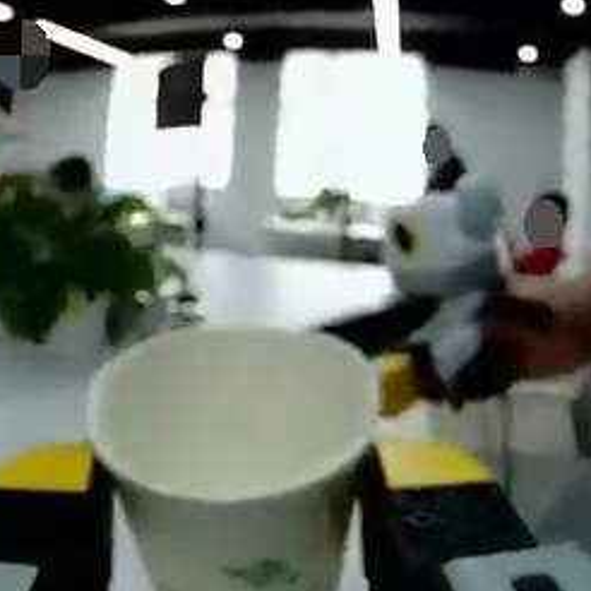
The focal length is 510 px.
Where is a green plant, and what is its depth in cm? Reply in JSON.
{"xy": [44, 253], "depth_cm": 67.0}
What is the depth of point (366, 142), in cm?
548.3
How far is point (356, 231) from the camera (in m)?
3.15
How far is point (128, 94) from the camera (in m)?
6.34
